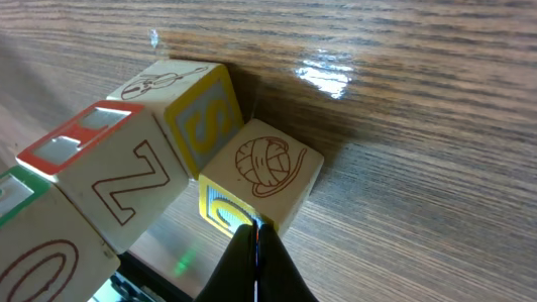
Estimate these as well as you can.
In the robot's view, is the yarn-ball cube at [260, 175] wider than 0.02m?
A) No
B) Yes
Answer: B
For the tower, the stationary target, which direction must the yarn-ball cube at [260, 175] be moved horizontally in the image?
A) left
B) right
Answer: A
